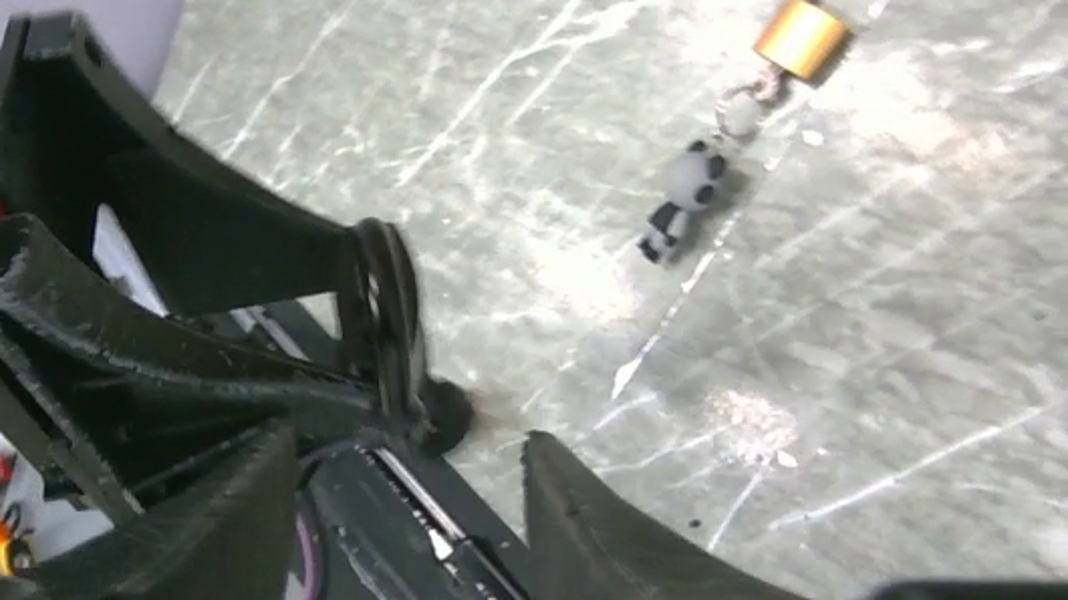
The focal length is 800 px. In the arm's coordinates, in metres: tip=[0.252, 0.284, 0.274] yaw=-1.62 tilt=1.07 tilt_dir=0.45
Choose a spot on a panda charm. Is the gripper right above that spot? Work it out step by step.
Panda charm: pixel (694, 178)
Spot straight below the gripper: (829, 391)
Gap right in the image ≈ -0.051 m
Gap up in the image ≈ 0.096 m
Image right, in the arm's axes = (cos(yaw), sin(yaw)) = (cos(-1.62), sin(-1.62)) = (-0.049, -0.999)
Image up, in the arm's axes = (-sin(yaw), cos(yaw)) = (0.999, -0.049)
Move = gap right · image right + gap up · image up = -0.051 · (-0.049, -0.999) + 0.096 · (0.999, -0.049) = (0.098, 0.046) m
New position = tip + move = (0.252, 0.284) + (0.098, 0.046) = (0.350, 0.330) m
Distance to move = √(0.098² + 0.046²) = 0.108 m
Lined up (within 0.02 m)? 0.108 ≥ 0.02, so no
